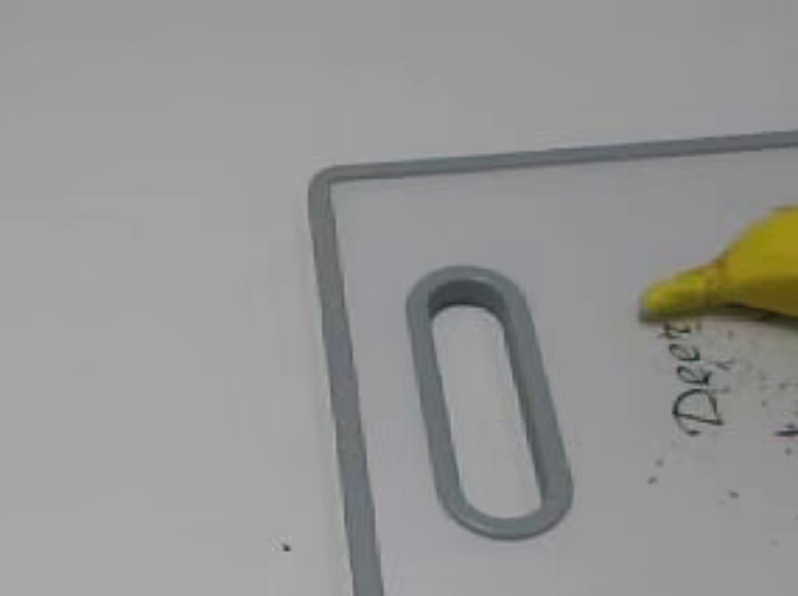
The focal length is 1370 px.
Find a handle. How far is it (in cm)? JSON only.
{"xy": [457, 286], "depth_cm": 46.4}
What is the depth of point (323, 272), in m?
0.48
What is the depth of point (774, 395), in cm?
42.5
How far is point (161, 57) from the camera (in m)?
0.56
